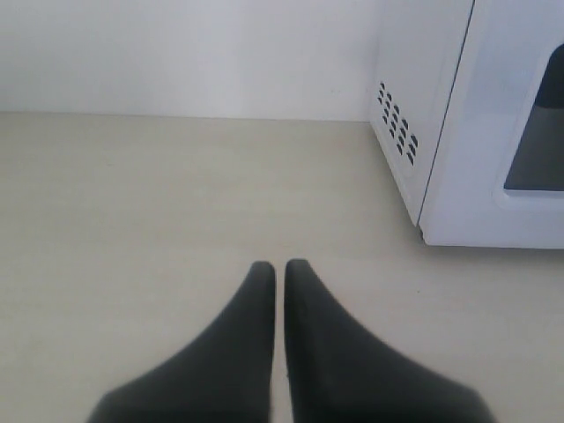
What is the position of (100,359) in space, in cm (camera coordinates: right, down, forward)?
(-12.3, 11.5, 30.1)

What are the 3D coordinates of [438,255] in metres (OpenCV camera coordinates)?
(0.145, 0.058, 0.400)

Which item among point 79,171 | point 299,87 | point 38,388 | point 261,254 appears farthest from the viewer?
point 299,87

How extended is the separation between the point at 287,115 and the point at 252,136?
0.06m

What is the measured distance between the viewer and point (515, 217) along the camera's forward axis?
1.166 feet

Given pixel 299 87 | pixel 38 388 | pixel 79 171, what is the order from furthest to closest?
pixel 299 87 > pixel 79 171 > pixel 38 388

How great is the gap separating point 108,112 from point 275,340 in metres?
0.60

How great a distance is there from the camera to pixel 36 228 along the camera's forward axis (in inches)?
16.37

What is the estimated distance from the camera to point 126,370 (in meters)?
0.29

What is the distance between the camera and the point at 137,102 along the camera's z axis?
61.5 cm

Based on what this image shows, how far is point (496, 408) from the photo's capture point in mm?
277

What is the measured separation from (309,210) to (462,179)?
0.17m

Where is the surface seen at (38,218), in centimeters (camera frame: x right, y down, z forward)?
(-23.8, 2.6, 43.0)

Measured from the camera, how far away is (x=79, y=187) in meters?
0.48

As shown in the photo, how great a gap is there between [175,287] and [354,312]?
14.6cm

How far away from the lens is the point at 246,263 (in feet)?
1.26

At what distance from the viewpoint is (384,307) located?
0.35 metres

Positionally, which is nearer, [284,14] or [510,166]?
[510,166]

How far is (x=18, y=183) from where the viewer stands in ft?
1.57

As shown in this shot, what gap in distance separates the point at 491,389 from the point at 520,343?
5.3 centimetres

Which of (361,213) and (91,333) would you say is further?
(361,213)

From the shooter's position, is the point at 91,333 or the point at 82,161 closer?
the point at 91,333

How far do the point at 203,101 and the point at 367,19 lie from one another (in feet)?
0.80
